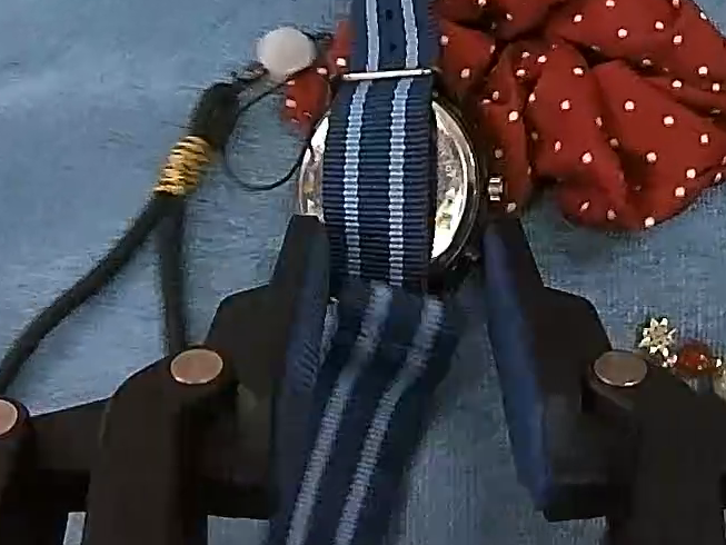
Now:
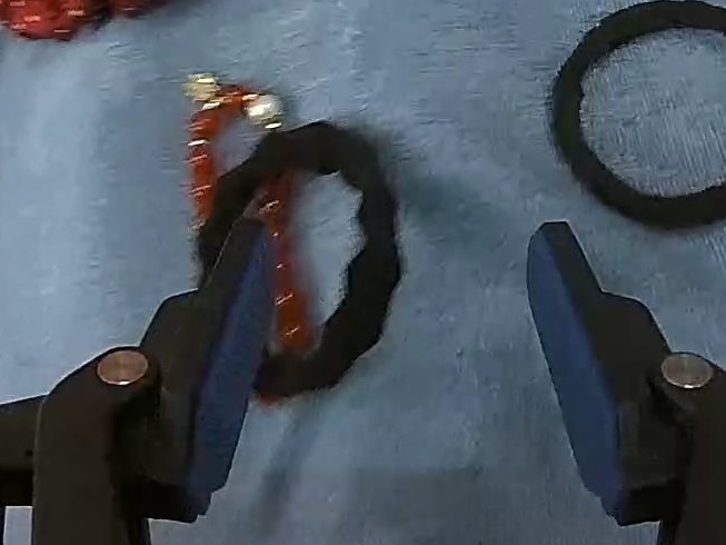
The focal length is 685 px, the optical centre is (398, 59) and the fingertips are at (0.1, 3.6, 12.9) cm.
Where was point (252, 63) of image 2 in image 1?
[719, 319]
